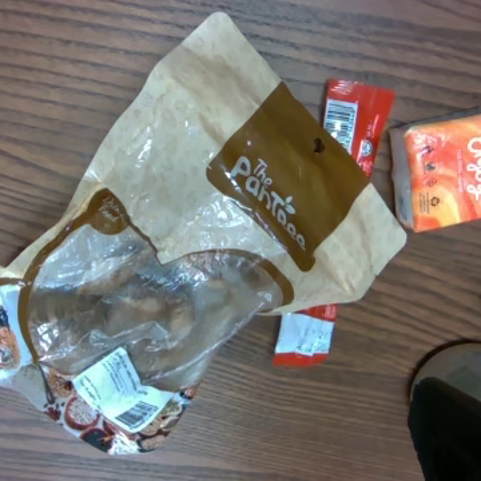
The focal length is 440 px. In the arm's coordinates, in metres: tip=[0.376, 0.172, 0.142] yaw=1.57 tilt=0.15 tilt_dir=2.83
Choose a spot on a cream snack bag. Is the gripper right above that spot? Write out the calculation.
Cream snack bag: pixel (227, 225)
Going straight down, the gripper lands at: (194, 243)
Gap right in the picture ≈ 0.014 m
Gap up in the picture ≈ 0.010 m
Picture right, in the arm's axes = (cos(yaw), sin(yaw)) = (cos(1.57), sin(1.57)) = (0.001, 1.000)
Picture up, in the arm's axes = (-sin(yaw), cos(yaw)) = (-1.000, 0.001)
Move = gap right * picture right + gap up * picture up = 0.014 * (0.001, 1.000) + 0.010 * (-1.000, 0.001) = (-0.010, 0.014) m
Target = tip + move = (0.376, 0.172) + (-0.010, 0.014) = (0.366, 0.186) m
Distance to move = sqrt((-0.010)^2 + 0.014^2) = 0.017 m
Lined up (within 0.02 m)? 0.017 < 0.02, so yes
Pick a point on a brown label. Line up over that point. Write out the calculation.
Brown label: pixel (283, 169)
Going straight down, the gripper lands at: (194, 243)
Gap right in the picture ≈ 0.040 m
Gap up in the picture ≈ 0.034 m
Picture right, in the arm's axes = (cos(yaw), sin(yaw)) = (cos(1.57), sin(1.57)) = (0.001, 1.000)
Picture up, in the arm's axes = (-sin(yaw), cos(yaw)) = (-1.000, 0.001)
Move = gap right * picture right + gap up * picture up = 0.040 * (0.001, 1.000) + 0.034 * (-1.000, 0.001) = (-0.034, 0.040) m
Target = tip + move = (0.376, 0.172) + (-0.034, 0.040) = (0.342, 0.212) m
Distance to move = sqrt((-0.034)^2 + 0.040^2) = 0.052 m
Lined up to begin with (within 0.02 m)? 0.052 >= 0.02, so no
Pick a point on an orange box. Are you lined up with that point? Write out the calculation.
Orange box: pixel (480, 159)
Going straight down, the gripper lands at: (194, 243)
Gap right in the picture ≈ 0.134 m
Gap up in the picture ≈ 0.039 m
Picture right, in the arm's axes = (cos(yaw), sin(yaw)) = (cos(1.57), sin(1.57)) = (0.001, 1.000)
Picture up, in the arm's axes = (-sin(yaw), cos(yaw)) = (-1.000, 0.001)
Move = gap right * picture right + gap up * picture up = 0.134 * (0.001, 1.000) + 0.039 * (-1.000, 0.001) = (-0.039, 0.134) m
Target = tip + move = (0.376, 0.172) + (-0.039, 0.134) = (0.337, 0.306) m
Distance to move = sqrt((-0.039)^2 + 0.134^2) = 0.140 m
Lined up (within 0.02 m)? 0.140 >= 0.02, so no
